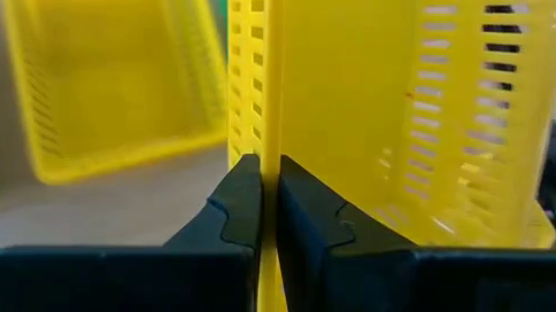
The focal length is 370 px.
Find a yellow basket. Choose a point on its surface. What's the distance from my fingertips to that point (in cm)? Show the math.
Where the fingertips would meet: pixel (272, 173), depth ≈ 11.0 cm
Yellow basket: pixel (116, 53), depth ≈ 26.8 cm
Ahead = object depth - fingertip depth = 26.8 - 11.0 = 15.8 cm
Right of the fingertips ≈ -9.8 cm
Down from the fingertips ≈ -5.9 cm
Distance = √(ahead² + right² + down²) = √(15.8² + (-9.8)² + (-5.9)²) = 19.5 cm
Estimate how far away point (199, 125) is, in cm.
27.0
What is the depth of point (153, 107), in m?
0.269
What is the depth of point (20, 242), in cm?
33.8
